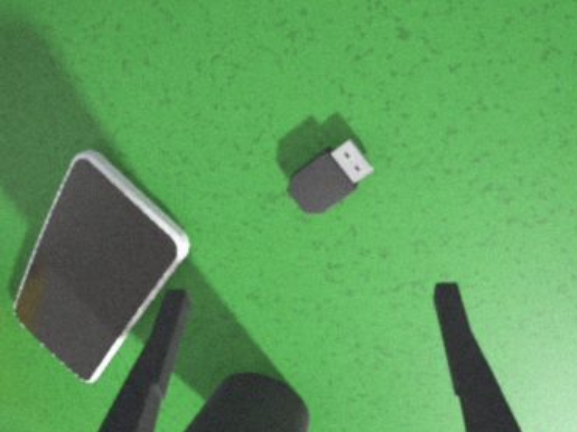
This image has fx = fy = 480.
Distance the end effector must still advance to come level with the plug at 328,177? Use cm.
5.8 centimetres
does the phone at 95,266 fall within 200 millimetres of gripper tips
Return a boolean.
True
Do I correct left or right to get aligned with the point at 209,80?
Left
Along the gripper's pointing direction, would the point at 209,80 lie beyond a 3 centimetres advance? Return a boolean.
True
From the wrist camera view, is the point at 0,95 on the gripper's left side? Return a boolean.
True
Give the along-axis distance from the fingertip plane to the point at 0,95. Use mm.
106 millimetres
